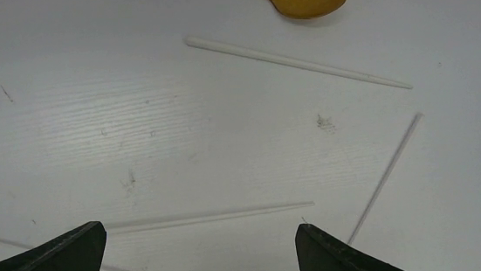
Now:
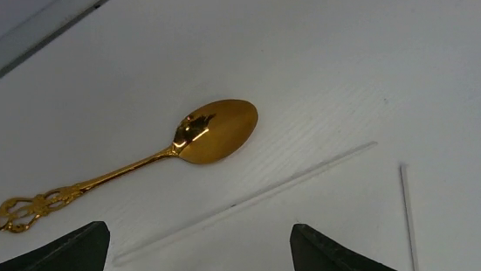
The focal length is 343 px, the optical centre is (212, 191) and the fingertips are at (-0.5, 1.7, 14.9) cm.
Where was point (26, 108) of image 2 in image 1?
out of view
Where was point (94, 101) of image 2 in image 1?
out of view
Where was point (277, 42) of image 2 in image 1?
out of view
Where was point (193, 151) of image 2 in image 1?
[285, 0]
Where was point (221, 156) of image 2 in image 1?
[302, 15]
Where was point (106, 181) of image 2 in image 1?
out of view
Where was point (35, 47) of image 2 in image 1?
out of view
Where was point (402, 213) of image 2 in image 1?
[395, 148]
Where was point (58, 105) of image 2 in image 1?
out of view
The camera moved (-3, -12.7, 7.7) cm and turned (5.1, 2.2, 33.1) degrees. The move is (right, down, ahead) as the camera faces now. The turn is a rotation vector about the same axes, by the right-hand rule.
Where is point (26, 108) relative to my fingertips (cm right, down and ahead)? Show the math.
In image 1: out of view, so can't triangulate
Depth: about 25.7 cm
Right of the camera: about -14.1 cm
Down from the camera: about -6.3 cm
Offset = (right, down, depth) - fingertips = (-14.1, -6.3, 25.7) - (-0.5, 1.7, 14.9) = (-13.6, -8.0, 10.8) cm
Would the fingertips close on that exact spot? no
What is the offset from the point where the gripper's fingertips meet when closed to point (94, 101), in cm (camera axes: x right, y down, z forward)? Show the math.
In image 1: out of view, so can't triangulate
Depth: about 26.4 cm
Right of the camera = (x - centre x) * depth / focal length = (94 - 212) * 26.4 / 343 = -9.1 cm
Down from the camera = (y - centre y) * depth / focal length = (101 - 191) * 26.4 / 343 = -6.9 cm
Offset = (right, down, depth) - fingertips = (-9.1, -6.9, 26.4) - (-0.5, 1.7, 14.9) = (-8.6, -8.6, 11.5) cm
Would the fingertips close on that exact spot? no
